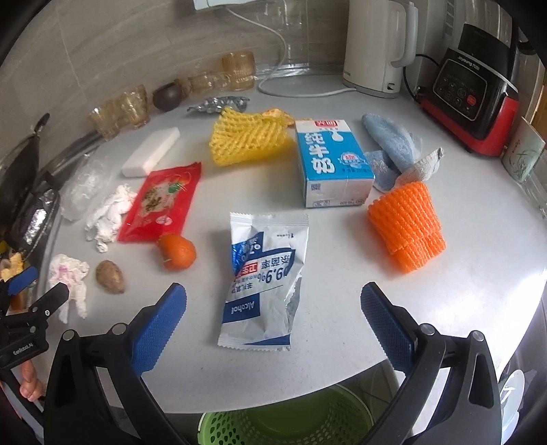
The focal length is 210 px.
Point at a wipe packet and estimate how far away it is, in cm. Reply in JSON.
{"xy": [268, 244], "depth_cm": 16.3}
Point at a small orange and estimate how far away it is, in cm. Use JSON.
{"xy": [177, 251], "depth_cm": 16.3}
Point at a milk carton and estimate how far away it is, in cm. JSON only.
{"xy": [338, 176], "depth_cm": 17.2}
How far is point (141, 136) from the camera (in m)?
0.34
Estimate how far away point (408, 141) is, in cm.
22.7
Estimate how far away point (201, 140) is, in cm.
29.6
